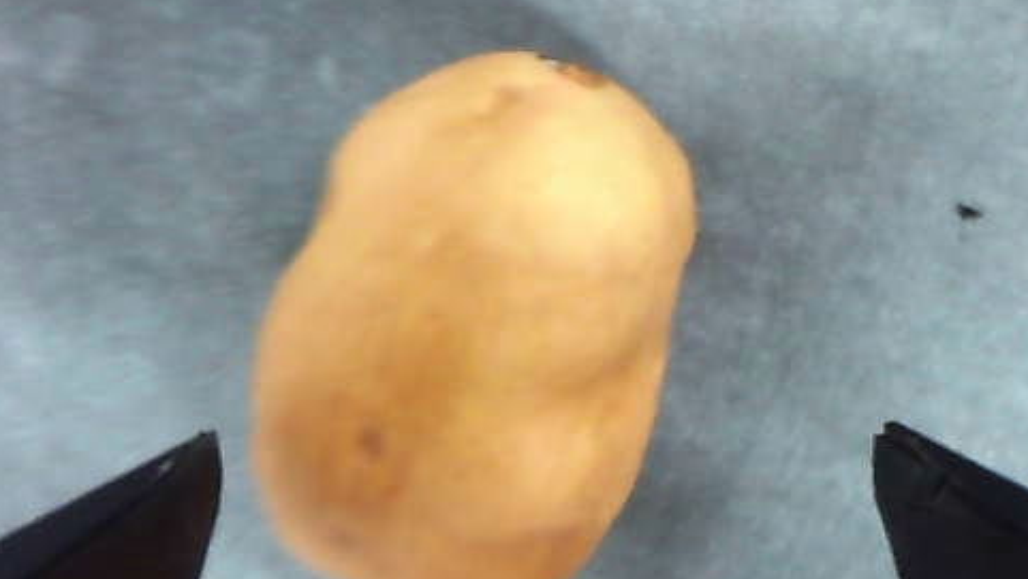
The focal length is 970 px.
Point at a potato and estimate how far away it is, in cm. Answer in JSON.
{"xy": [479, 342], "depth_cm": 13.2}
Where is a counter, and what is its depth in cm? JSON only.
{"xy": [45, 7], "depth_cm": 20.1}
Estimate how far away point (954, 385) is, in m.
0.170
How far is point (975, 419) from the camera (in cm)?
17.1
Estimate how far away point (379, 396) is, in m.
0.137
